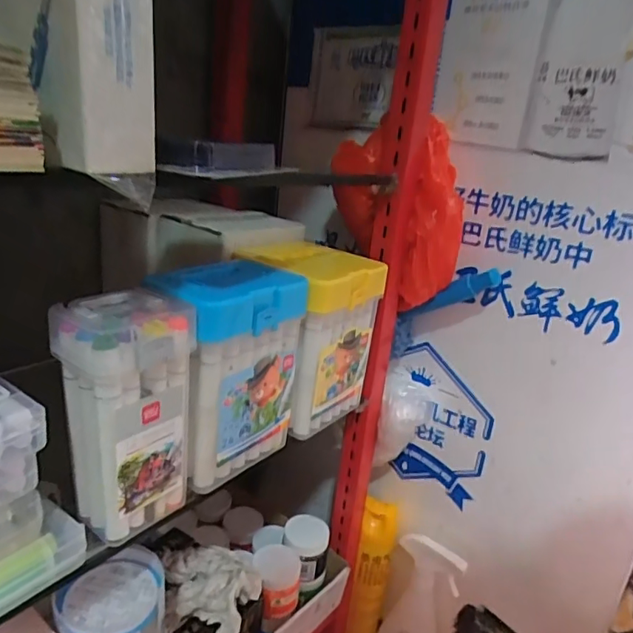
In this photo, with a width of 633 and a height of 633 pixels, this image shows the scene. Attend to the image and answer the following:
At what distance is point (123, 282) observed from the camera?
576 mm

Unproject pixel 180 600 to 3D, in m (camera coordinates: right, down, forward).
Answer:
(-0.125, 0.262, 0.480)

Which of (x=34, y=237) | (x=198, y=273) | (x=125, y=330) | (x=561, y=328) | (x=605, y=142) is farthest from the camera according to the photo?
(x=34, y=237)

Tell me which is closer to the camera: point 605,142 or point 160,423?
point 160,423

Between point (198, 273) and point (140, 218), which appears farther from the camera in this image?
point (140, 218)

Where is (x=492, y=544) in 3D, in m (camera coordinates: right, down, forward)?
(0.212, 0.275, 0.628)

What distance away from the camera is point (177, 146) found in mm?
751

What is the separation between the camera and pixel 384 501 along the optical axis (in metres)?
0.716

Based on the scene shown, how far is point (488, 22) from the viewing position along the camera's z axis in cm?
53.1

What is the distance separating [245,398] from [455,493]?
370 mm

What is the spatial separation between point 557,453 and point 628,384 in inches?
4.25

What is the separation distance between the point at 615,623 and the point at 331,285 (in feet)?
1.572

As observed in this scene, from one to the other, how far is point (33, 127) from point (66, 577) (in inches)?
10.45

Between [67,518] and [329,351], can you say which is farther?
[329,351]

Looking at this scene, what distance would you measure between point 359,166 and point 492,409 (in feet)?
1.022

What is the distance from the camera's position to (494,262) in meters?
0.556

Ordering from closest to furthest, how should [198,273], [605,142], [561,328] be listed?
1. [198,273]
2. [605,142]
3. [561,328]

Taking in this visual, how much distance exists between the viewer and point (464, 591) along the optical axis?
64.2 cm

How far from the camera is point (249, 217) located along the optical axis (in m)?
0.589

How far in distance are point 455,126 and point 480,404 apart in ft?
1.016

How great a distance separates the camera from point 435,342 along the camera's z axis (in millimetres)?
623

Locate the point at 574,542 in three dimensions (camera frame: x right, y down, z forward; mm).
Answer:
(283, 248, 571)

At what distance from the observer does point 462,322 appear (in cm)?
59.7
